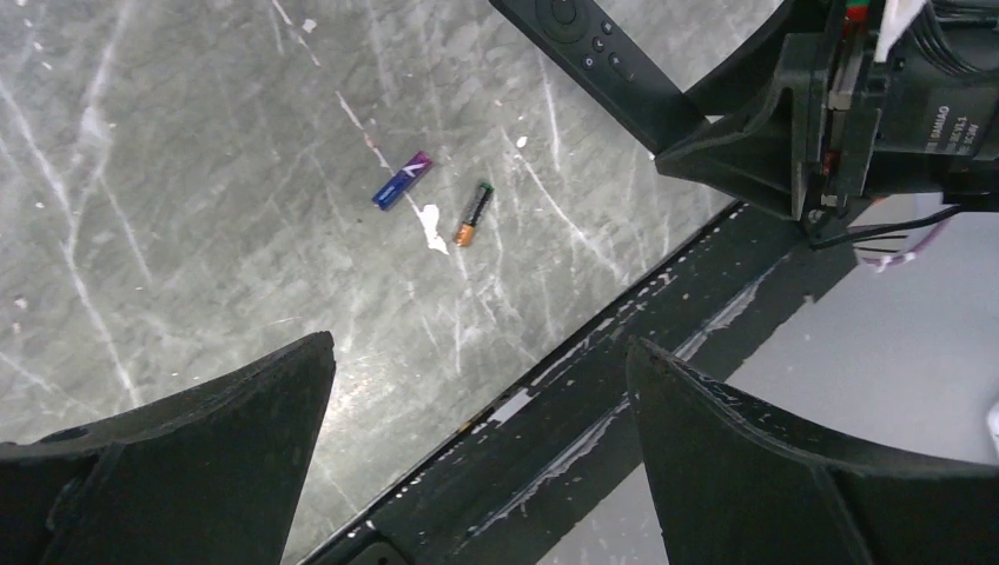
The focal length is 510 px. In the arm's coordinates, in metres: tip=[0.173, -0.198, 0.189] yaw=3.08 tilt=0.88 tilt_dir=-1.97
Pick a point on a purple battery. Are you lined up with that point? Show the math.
Purple battery: pixel (417, 165)
Going straight down, the gripper lands at: (379, 292)
Gap right in the picture ≈ 0.021 m
Gap up in the picture ≈ 0.077 m
Picture right, in the arm's axes = (cos(yaw), sin(yaw)) = (cos(3.08), sin(3.08)) = (-0.998, 0.062)
Picture up, in the arm's axes = (-sin(yaw), cos(yaw)) = (-0.062, -0.998)
Move = gap right * picture right + gap up * picture up = 0.021 * (-0.998, 0.062) + 0.077 * (-0.062, -0.998) = (-0.026, -0.076) m
New position = tip + move = (0.173, -0.198) + (-0.026, -0.076) = (0.147, -0.274) m
Distance to move = sqrt((-0.026)^2 + (-0.076)^2) = 0.080 m
Lined up (within 0.02 m)? 0.080 >= 0.02, so no
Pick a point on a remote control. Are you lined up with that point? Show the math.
Remote control: pixel (570, 28)
Going straight down, the gripper lands at: (379, 292)
Gap right in the picture ≈ 0.083 m
Gap up in the picture ≈ 0.140 m
Picture right, in the arm's axes = (cos(yaw), sin(yaw)) = (cos(3.08), sin(3.08)) = (-0.998, 0.062)
Picture up, in the arm's axes = (-sin(yaw), cos(yaw)) = (-0.062, -0.998)
Move = gap right * picture right + gap up * picture up = 0.083 * (-0.998, 0.062) + 0.140 * (-0.062, -0.998) = (-0.092, -0.135) m
New position = tip + move = (0.173, -0.198) + (-0.092, -0.135) = (0.081, -0.333) m
Distance to move = sqrt((-0.092)^2 + (-0.135)^2) = 0.163 m
Lined up (within 0.02 m)? 0.163 >= 0.02, so no
